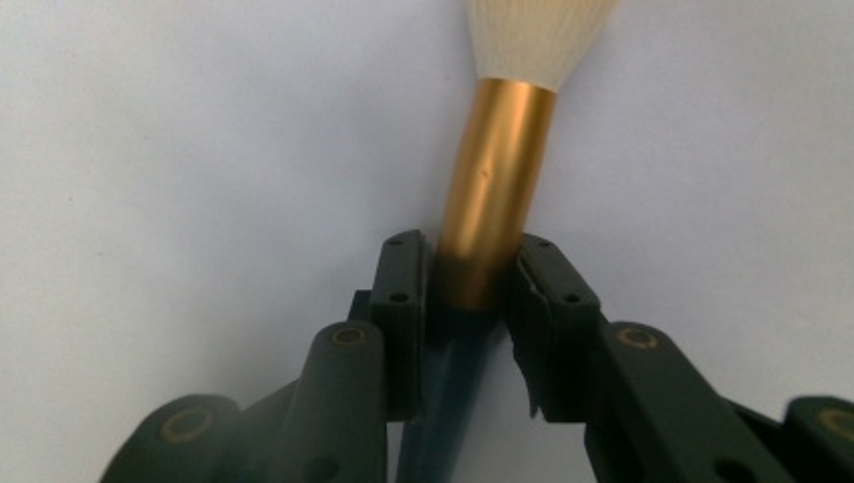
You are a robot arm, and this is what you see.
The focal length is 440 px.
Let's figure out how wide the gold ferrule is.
14 millimetres

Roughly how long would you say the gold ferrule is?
41 millimetres

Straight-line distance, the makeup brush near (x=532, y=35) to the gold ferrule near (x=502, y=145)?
18 millimetres

